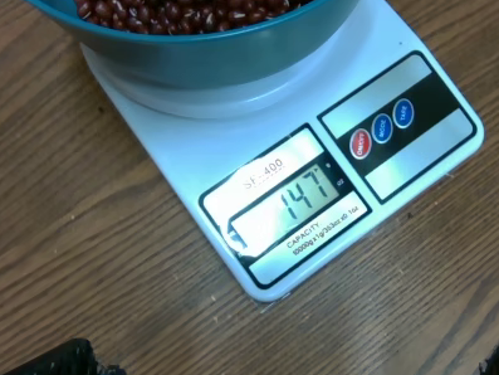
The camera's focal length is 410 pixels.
Input: How much length does the display @ (x=293, y=200) have?
[a] 2.1 in
[b] 1.0 in
[c] 0.5 in
[d] 4.2 in
Output: a
